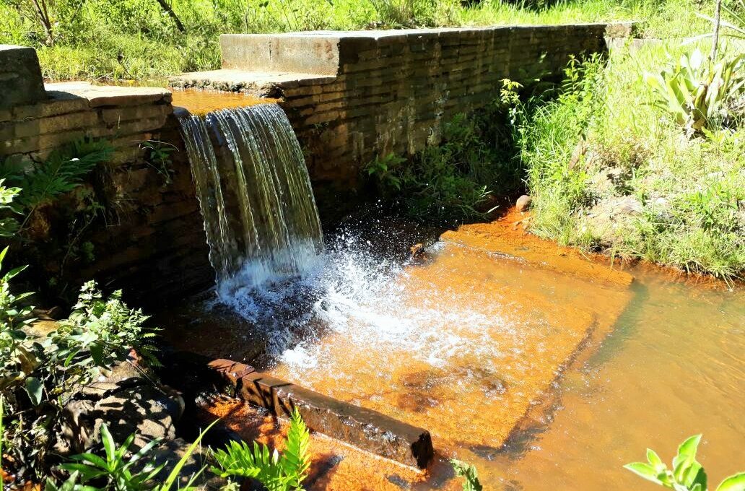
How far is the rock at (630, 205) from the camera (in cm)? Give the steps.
Edge pixels: (618, 203), (642, 211)
True size: about 23.6 cm
Size in the image = sqrt((642 - 618)^2 + (211 - 203)^2) = 25 px
Focal length: about 580 px
Distance = focal length * true size / size in the image = 580 * 23.6 / 25 = 547.5 cm
